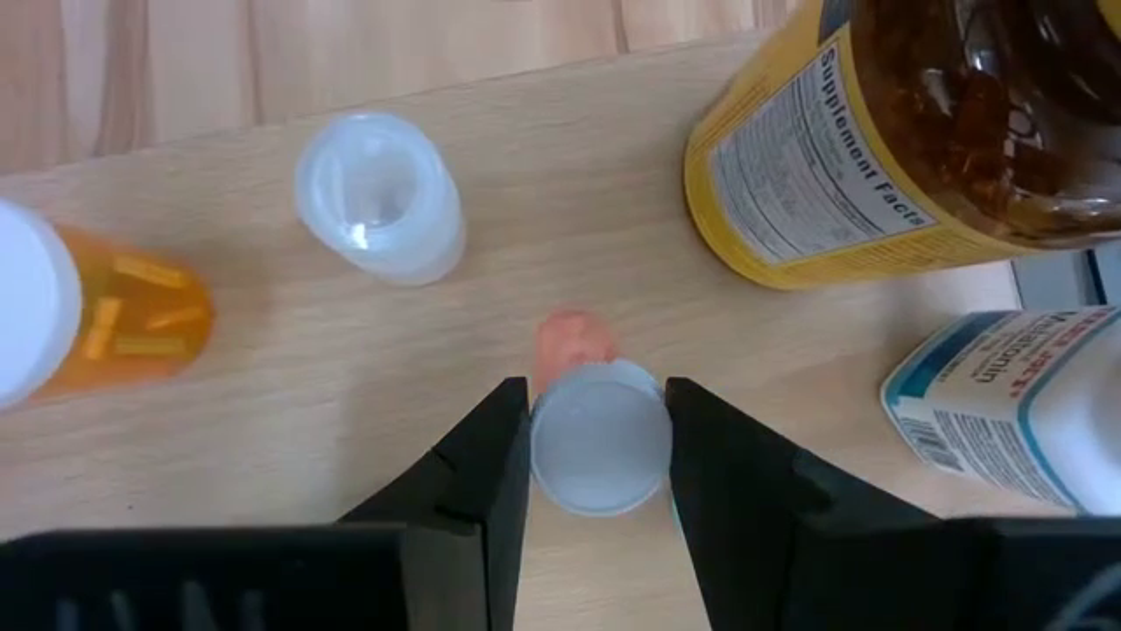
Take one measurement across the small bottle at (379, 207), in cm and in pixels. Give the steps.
True size ≈ 3.1 cm
Endpoints: (336, 251), (436, 150)
Size in pixels = sqrt((436 - 336)^2 + (251 - 150)^2) = 142 px
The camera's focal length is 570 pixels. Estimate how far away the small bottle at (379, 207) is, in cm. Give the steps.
Depth = focal length * true size / size in pixels = 570 * 3.1 / 142 = 12.4 cm
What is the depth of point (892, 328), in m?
0.199
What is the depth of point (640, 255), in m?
0.189
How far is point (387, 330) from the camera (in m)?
0.180
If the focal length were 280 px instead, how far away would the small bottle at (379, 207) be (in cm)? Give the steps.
Depth = focal length * true size / size in pixels = 280 * 3.1 / 142 = 6.1 cm
